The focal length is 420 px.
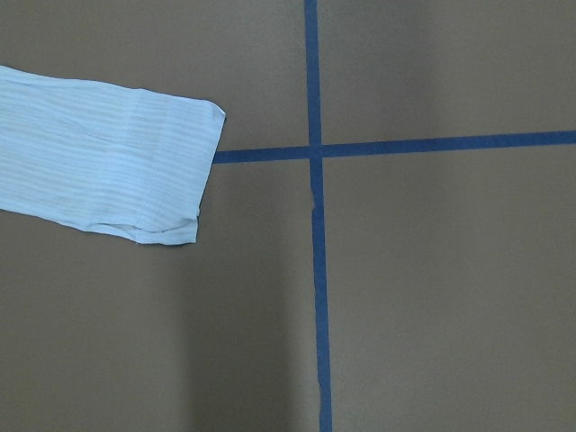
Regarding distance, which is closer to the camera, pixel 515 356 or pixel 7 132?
pixel 515 356

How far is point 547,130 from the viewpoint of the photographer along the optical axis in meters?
0.311

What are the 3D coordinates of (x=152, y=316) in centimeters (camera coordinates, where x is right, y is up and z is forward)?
(-11.1, -8.3, 33.8)

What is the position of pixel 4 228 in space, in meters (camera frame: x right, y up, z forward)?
(-0.241, -0.011, 0.352)

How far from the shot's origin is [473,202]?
0.316 meters

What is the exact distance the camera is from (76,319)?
0.345 meters

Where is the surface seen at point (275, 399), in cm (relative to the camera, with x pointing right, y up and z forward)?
(-1.0, -14.5, 32.8)

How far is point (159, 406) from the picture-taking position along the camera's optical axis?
336mm

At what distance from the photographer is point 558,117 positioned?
310mm

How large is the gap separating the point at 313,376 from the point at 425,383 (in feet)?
0.279

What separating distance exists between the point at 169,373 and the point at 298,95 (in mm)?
246

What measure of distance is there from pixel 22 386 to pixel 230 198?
0.779ft

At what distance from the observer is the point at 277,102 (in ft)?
1.086

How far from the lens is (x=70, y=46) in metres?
0.349

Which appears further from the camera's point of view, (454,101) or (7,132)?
(7,132)

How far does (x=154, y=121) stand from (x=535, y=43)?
30.1cm

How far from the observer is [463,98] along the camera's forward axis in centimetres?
31.7

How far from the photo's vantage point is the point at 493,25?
316 mm

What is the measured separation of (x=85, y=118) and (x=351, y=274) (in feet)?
0.829

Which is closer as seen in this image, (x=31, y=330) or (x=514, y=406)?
(x=514, y=406)

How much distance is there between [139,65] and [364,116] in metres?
0.189
